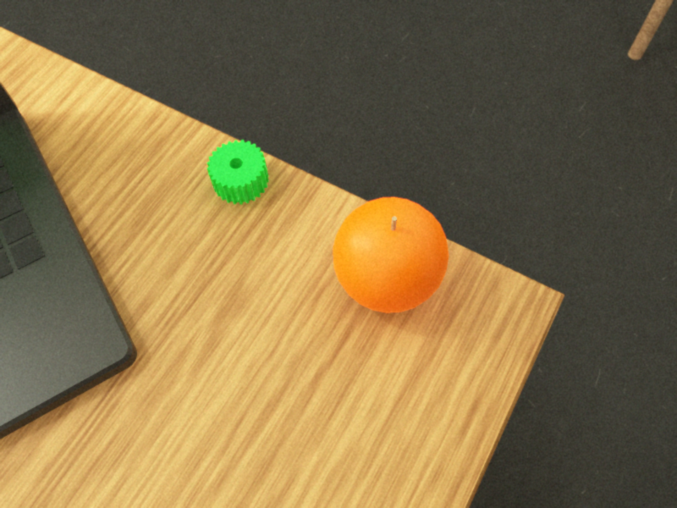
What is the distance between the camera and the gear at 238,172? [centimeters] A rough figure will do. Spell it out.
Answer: Thirty-eight centimetres
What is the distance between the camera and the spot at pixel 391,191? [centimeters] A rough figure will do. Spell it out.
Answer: One hundred sixteen centimetres
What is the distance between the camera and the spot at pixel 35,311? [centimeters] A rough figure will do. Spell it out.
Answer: Thirty-five centimetres
